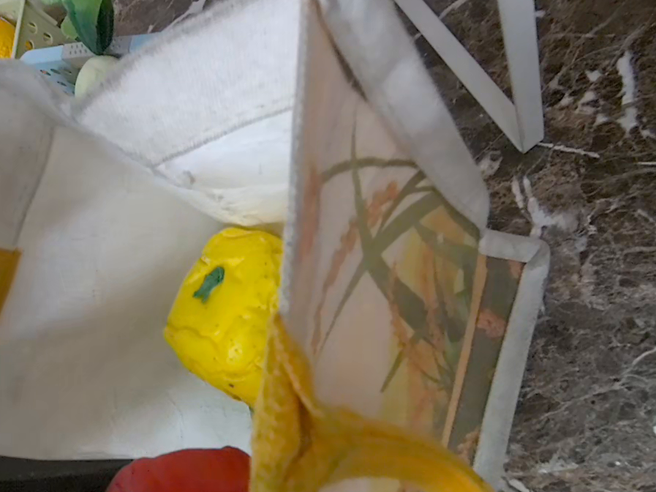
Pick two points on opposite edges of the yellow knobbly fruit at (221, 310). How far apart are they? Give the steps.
True span ≈ 5.5 cm
Edges: (208, 381), (238, 227)
Span in the image = √((238 − 208)² + (381 − 227)²) = 157 px
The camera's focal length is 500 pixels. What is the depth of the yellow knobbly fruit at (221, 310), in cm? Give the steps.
Depth = focal length × true span ÷ span in the image = 500 × 5.5 ÷ 157 = 17.5 cm
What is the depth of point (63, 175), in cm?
18.6
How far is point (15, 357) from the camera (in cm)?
21.2
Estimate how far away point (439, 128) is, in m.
0.137
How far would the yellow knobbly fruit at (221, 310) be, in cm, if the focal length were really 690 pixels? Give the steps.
Depth = focal length × true span ÷ span in the image = 690 × 5.5 ÷ 157 = 24.2 cm
